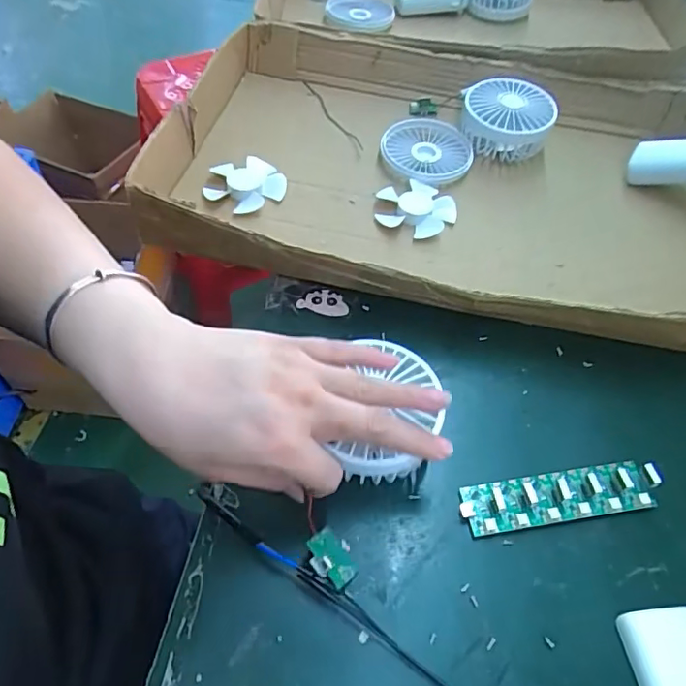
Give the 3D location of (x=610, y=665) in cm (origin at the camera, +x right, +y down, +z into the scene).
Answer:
(14.1, 16.9, 28.4)

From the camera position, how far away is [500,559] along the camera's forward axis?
31.5 centimetres

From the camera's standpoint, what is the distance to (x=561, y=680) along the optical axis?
0.919 ft

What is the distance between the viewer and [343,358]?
0.995 feet

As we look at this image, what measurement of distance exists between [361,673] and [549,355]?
0.814 ft

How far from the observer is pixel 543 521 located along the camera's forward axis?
1.063ft

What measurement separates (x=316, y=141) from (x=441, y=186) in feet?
0.43

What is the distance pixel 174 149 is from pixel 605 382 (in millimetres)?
405

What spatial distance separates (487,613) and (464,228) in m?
0.32

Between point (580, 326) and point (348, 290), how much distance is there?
174 mm

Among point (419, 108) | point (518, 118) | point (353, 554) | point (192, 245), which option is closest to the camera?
point (353, 554)

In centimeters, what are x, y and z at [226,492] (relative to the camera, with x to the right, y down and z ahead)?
(-7.2, 9.2, 33.2)

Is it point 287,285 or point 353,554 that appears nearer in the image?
point 353,554

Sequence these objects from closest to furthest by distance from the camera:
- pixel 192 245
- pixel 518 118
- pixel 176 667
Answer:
pixel 176 667
pixel 192 245
pixel 518 118

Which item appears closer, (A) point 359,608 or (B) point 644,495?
(A) point 359,608

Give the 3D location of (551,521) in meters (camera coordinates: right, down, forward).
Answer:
(0.125, 0.107, 0.323)

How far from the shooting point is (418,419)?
32.0 cm

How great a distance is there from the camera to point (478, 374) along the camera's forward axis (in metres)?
0.40

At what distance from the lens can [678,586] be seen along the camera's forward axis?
1.020 ft

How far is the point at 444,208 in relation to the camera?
476mm

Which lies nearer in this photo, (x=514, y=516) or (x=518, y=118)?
(x=514, y=516)

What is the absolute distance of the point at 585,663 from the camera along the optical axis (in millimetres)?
285

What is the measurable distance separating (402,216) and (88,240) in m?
0.26
